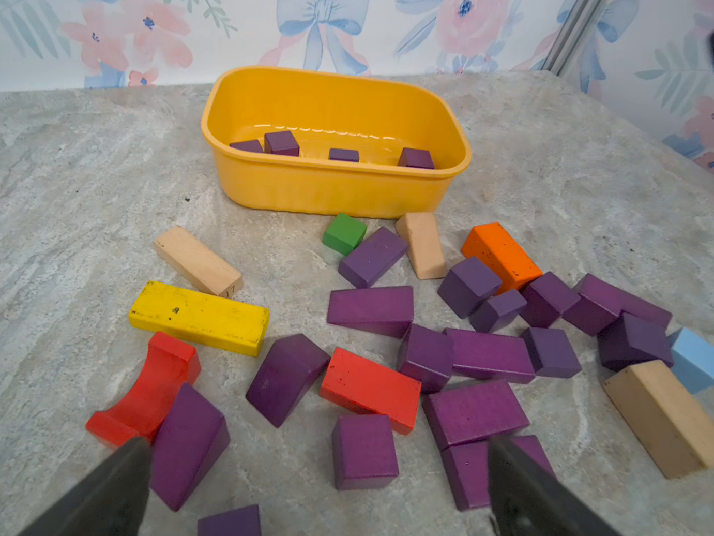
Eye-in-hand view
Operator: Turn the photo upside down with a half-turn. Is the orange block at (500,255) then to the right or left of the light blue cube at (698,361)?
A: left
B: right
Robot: B
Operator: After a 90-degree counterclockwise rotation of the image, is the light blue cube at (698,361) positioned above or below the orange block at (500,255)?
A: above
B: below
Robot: A
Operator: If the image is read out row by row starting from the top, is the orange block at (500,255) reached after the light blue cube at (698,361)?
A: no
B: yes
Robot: A
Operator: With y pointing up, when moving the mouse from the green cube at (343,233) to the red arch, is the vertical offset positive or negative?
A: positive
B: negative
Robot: B
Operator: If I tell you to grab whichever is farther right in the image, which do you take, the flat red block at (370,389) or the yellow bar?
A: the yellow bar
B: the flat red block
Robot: B
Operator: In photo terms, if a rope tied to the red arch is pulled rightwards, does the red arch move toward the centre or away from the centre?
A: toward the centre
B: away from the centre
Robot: A
